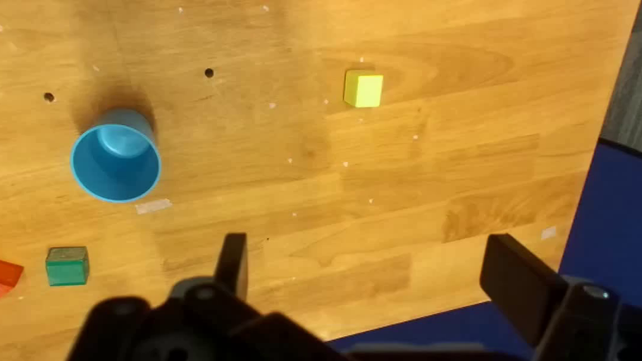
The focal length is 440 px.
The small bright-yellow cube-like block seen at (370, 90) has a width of 1.7 inches.
